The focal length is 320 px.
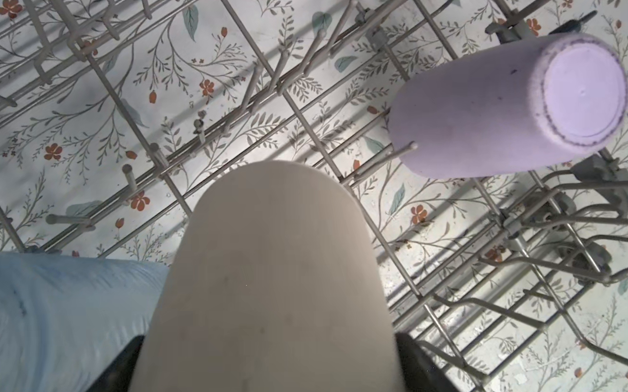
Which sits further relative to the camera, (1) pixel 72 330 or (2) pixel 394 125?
(2) pixel 394 125

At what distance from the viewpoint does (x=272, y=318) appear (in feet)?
0.220

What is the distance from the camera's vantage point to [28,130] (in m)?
0.235

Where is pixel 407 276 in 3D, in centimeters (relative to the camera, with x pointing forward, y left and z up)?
(26.4, -6.9, -5.7)

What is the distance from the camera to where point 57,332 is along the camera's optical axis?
0.309 ft

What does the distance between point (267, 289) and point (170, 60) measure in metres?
0.257

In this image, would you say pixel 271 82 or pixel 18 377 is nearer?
pixel 18 377

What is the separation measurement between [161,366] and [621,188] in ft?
0.982

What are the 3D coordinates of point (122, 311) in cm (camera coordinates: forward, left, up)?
(13.4, 8.4, -4.7)

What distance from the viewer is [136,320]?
14.3 centimetres

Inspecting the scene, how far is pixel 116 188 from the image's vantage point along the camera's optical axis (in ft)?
0.817

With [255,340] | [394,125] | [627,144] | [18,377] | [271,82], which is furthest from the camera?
[627,144]

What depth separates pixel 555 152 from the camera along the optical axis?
0.166 meters

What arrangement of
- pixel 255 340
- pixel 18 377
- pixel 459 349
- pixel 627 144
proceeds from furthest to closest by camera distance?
1. pixel 627 144
2. pixel 459 349
3. pixel 18 377
4. pixel 255 340

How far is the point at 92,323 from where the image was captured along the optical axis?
0.112 meters

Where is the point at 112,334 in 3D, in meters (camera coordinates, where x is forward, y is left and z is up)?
(0.124, 0.082, -0.052)

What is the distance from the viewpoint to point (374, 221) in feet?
0.971

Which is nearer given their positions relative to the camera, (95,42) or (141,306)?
(141,306)

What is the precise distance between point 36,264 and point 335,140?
0.232 meters

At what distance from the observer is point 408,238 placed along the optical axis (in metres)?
0.302

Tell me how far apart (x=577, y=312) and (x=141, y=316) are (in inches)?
14.45

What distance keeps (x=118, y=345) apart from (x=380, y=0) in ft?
1.063

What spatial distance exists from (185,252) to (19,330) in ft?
0.182
